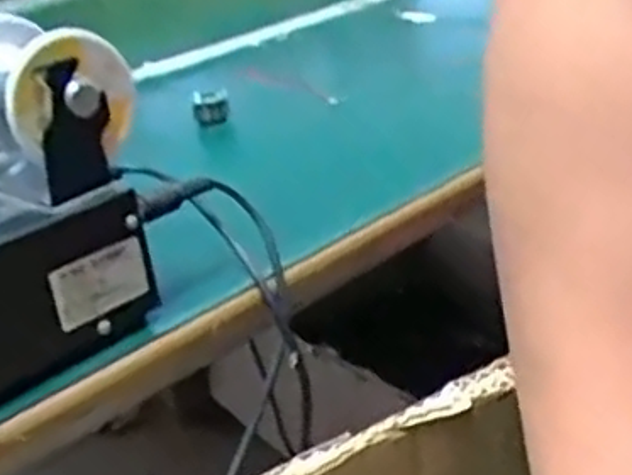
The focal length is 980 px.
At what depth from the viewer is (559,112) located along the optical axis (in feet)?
0.884

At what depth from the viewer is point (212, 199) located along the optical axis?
0.535 m

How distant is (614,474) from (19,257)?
0.928ft

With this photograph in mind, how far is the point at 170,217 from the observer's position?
51.8 centimetres

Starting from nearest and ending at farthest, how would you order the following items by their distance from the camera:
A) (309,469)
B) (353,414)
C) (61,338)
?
1. (309,469)
2. (61,338)
3. (353,414)

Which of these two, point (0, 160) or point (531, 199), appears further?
point (0, 160)

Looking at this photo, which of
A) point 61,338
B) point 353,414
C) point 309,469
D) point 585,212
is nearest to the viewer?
point 585,212

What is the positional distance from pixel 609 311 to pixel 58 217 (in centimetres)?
27.8

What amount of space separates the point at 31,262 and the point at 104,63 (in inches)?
3.90

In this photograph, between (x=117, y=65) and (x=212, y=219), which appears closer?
(x=117, y=65)

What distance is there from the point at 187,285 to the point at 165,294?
0.013m

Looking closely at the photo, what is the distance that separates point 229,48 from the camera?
1.000m

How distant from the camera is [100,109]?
474 mm

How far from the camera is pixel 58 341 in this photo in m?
0.462

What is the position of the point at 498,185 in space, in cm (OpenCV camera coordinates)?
(5.5, -1.5, 29.0)

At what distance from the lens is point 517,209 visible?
284 mm

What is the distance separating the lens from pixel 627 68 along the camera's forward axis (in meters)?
0.265

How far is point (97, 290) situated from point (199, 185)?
89mm

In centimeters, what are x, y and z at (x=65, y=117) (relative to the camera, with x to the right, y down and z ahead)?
(-11.3, -5.4, 46.2)

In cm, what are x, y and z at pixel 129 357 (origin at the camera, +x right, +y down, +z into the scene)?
(-9.0, 5.8, 48.0)

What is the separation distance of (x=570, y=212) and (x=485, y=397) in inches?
3.79

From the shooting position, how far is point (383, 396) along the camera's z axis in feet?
4.448

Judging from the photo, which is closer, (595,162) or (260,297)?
(595,162)
